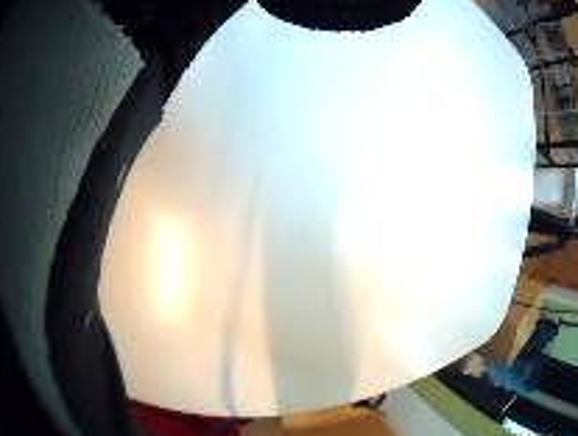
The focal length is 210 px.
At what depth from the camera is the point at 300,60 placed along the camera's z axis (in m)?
0.160

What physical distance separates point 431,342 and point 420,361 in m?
0.036

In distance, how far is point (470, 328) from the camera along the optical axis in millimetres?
235

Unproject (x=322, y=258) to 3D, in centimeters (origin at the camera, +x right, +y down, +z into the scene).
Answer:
(3.0, 3.7, 19.1)

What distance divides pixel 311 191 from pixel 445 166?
0.158 m

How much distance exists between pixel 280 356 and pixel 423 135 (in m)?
0.278

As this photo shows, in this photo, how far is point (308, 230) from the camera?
186 mm

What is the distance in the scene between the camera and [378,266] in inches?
7.81

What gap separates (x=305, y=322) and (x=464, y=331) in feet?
0.885

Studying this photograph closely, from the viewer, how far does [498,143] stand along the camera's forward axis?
189 mm

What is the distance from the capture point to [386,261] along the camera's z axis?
198mm

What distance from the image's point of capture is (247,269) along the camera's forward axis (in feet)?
0.606

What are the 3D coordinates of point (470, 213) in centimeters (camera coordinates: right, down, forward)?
(22.4, -0.3, 20.0)

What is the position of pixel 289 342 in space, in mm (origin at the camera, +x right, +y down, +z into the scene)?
(-5, 126, 199)

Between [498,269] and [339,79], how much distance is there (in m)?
0.363

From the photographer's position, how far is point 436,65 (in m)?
0.168

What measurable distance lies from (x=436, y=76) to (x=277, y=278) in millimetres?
280

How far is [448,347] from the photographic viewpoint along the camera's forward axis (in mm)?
233
